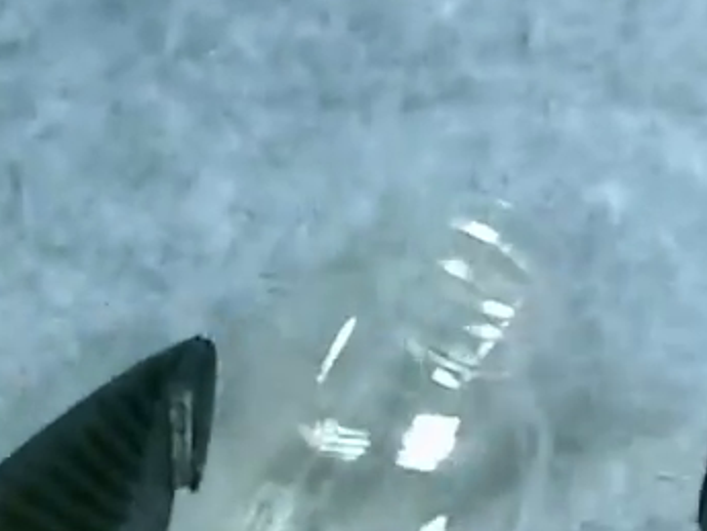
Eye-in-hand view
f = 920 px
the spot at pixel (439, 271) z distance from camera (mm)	136
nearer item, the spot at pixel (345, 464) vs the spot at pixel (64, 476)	spot at pixel (64, 476)
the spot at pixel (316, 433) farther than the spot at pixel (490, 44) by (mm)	36
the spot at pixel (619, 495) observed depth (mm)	160
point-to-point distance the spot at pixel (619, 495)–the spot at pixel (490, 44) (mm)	83
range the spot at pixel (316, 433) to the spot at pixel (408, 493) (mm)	20
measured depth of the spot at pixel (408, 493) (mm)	160
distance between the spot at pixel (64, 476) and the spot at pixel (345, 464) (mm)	67
